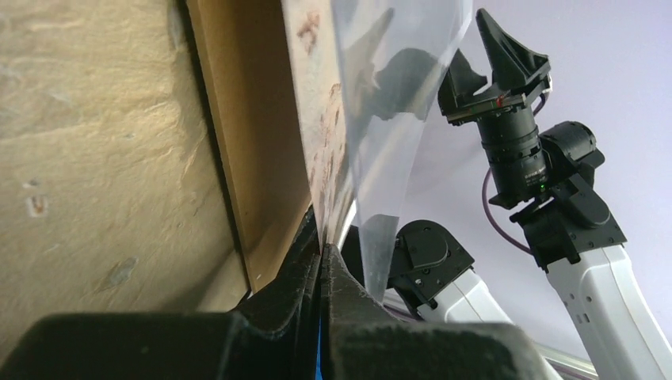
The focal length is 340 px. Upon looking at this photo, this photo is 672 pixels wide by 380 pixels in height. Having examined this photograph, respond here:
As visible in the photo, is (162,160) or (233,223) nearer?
(162,160)

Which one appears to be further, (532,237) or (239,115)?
(532,237)

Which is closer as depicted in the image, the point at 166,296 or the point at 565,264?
the point at 166,296

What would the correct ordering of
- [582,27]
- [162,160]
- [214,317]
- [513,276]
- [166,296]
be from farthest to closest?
[513,276] > [582,27] > [166,296] > [162,160] > [214,317]

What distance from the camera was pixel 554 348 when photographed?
0.659 meters

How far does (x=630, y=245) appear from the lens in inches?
22.29

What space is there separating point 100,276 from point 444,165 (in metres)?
0.570

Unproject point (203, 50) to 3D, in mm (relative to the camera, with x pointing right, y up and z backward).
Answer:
(-30, 31, -72)

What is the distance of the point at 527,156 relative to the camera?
0.362m

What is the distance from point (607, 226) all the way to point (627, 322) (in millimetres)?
90

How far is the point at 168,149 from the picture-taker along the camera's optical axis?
75 mm

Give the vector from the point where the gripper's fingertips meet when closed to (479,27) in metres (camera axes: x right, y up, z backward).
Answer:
(0.137, 0.179, -0.167)

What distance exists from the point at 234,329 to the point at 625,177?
26.81 inches

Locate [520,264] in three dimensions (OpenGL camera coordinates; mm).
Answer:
(328, -130, -620)

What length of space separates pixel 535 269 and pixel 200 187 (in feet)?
2.195

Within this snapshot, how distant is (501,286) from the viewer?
0.642 metres

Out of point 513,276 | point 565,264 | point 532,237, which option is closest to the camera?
point 565,264

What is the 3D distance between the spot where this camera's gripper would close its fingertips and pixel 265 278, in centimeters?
4.6

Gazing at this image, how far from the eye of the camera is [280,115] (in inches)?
5.02

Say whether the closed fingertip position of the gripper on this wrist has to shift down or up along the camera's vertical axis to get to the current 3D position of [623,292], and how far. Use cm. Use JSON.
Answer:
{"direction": "down", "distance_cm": 7.0}

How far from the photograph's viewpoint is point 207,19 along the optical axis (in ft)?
0.228

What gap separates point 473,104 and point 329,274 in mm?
306

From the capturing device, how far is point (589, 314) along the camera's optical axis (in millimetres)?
322

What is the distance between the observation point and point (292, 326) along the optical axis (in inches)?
2.59

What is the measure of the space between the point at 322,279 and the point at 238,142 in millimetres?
47

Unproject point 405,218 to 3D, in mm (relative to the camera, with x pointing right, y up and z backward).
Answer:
(119, -47, -635)

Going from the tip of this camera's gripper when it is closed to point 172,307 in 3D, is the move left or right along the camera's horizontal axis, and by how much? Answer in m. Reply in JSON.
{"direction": "left", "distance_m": 0.043}
